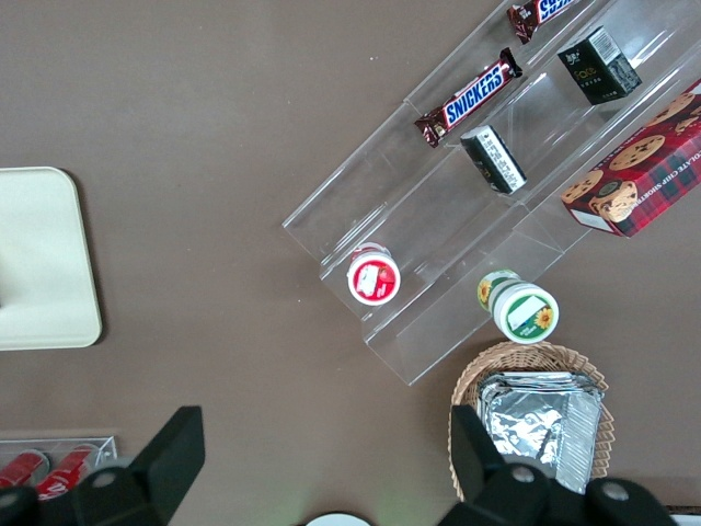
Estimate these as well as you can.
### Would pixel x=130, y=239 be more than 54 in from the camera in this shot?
No.

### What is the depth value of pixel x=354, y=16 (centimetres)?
Pixel x=354, y=16 sits about 53.8 cm away.

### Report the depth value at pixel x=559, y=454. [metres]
Pixel x=559, y=454 sits about 0.589 m away.

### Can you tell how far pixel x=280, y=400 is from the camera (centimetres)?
Maybe 66.0 cm.

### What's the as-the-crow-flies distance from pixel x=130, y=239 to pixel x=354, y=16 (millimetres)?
My estimate is 415 mm.

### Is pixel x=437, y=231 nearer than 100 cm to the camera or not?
Yes.

